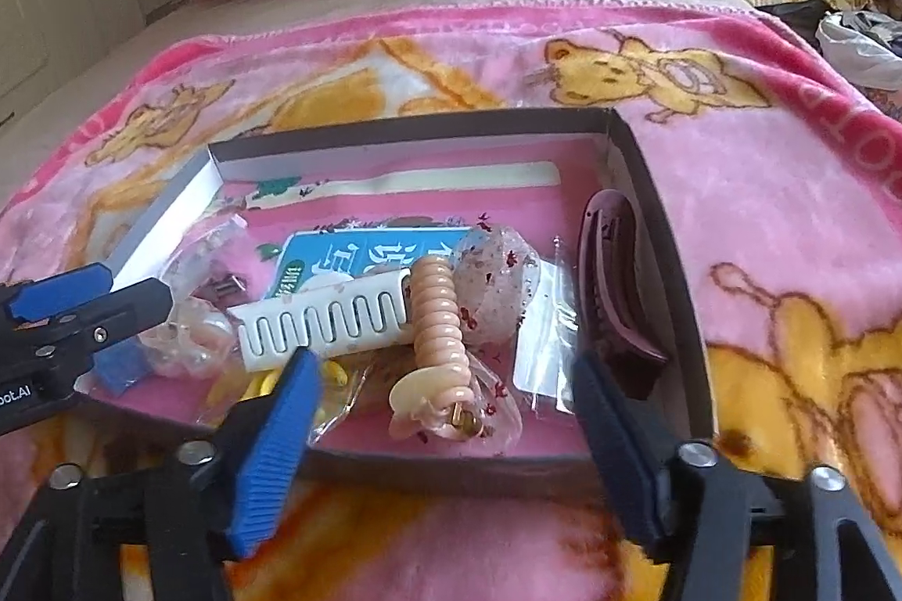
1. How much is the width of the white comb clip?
Around 2.6cm across.
